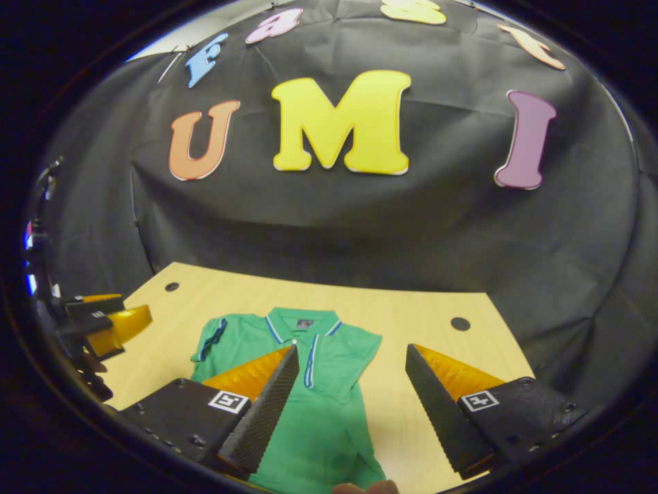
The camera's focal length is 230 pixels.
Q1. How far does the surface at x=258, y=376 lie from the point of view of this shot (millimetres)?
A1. I'd say 99 millimetres.

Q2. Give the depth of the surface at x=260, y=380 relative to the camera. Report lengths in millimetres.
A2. Looks like 95 millimetres.

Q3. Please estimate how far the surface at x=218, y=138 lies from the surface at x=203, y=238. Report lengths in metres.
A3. The distance is about 0.399 metres.

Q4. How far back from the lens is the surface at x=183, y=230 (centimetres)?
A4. About 72.8 centimetres from the camera.

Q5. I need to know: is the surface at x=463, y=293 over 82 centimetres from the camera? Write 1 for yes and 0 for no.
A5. 0

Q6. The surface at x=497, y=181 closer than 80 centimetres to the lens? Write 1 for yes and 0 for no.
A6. 1

